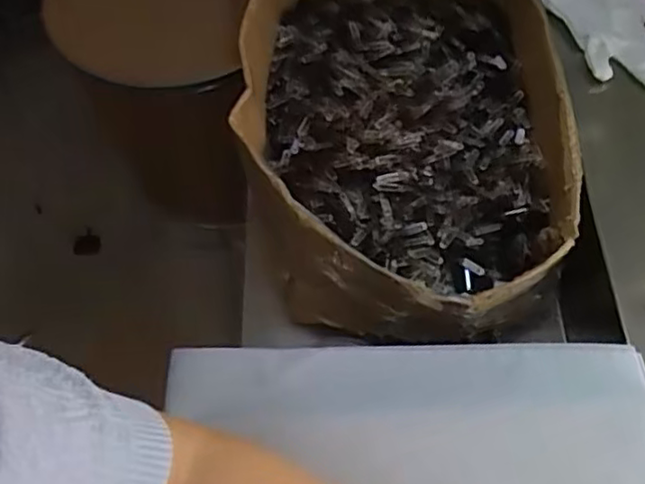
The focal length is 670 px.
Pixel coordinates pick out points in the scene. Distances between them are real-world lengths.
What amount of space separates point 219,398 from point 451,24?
19.69 inches

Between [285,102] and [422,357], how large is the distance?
348 mm

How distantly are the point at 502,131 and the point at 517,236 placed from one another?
113 millimetres

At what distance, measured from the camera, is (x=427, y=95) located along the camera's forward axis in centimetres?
66.1

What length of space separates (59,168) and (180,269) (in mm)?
385

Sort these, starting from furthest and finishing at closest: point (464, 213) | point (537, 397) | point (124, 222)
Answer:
point (124, 222) > point (464, 213) > point (537, 397)

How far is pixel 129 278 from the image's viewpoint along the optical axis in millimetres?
1775

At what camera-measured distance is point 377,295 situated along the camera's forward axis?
0.52 meters

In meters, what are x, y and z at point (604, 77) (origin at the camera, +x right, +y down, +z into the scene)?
(0.251, -0.146, 0.563)

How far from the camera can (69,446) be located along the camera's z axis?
27.6 cm

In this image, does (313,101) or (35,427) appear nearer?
(35,427)

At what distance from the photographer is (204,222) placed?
1.60 metres

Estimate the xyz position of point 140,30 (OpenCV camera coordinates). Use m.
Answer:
(-0.285, -0.337, 1.101)

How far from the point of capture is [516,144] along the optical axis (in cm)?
62.5

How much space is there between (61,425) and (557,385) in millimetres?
281

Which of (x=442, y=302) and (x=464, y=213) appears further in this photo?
(x=464, y=213)

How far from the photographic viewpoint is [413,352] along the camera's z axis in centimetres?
42.7

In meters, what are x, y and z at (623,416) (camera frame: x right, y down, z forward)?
(0.191, 0.112, 0.406)

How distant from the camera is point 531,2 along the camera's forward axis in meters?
0.63

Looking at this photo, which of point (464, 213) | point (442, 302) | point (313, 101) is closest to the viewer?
point (442, 302)

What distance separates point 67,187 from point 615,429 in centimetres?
156.7

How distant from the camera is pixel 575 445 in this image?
0.40 metres
